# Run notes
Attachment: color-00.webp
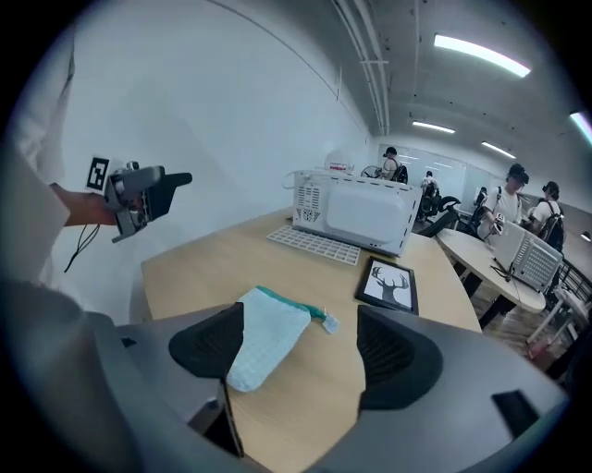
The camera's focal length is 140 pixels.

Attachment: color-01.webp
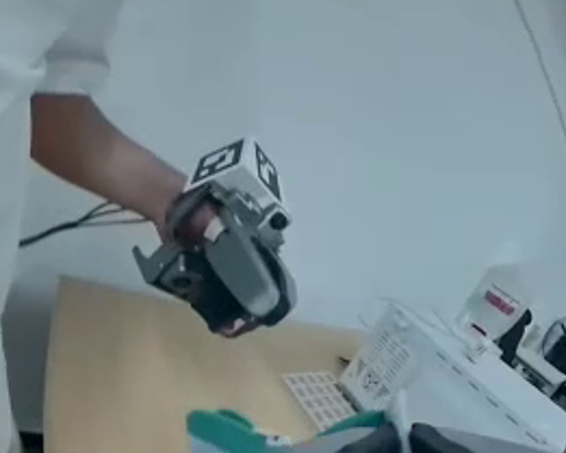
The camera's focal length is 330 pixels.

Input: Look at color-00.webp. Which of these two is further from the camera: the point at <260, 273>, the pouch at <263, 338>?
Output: The farther one is the point at <260, 273>.
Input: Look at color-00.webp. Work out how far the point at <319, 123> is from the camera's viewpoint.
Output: I'd say 128.1 cm.
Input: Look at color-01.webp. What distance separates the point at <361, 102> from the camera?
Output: I'd estimate 91.9 cm.
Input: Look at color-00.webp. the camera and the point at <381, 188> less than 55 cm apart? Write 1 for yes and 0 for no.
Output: 1
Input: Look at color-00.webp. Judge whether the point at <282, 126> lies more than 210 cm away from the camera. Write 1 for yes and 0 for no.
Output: 0
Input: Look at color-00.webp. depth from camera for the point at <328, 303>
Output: 29.0 cm or so.
